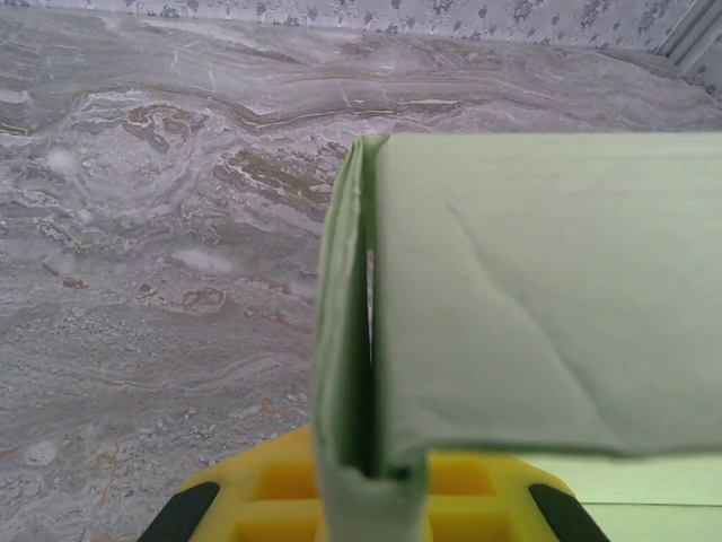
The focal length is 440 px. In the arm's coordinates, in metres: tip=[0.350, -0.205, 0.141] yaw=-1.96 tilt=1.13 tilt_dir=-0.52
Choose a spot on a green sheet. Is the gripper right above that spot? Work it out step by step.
Green sheet: at (547, 265)
Spot straight below the gripper: (297, 527)
Error right in the image ≈ 0.012 m
Error up in the image ≈ 0.010 m
Image right, in the arm's axes = (cos(yaw), sin(yaw)) = (cos(-1.96), sin(-1.96)) = (-0.379, -0.925)
Image up, in the arm's axes = (-sin(yaw), cos(yaw)) = (0.925, -0.379)
Move = error right × image right + error up × image up = 0.012 × (-0.379, -0.925) + 0.010 × (0.925, -0.379) = (0.005, -0.015) m
Target = tip + move = (0.350, -0.205) + (0.005, -0.015) = (0.355, -0.220) m
Length of the move = √(0.005² + (-0.015)²) = 0.016 m
Lined up (within 0.02 m)? 0.016 < 0.02, so yes
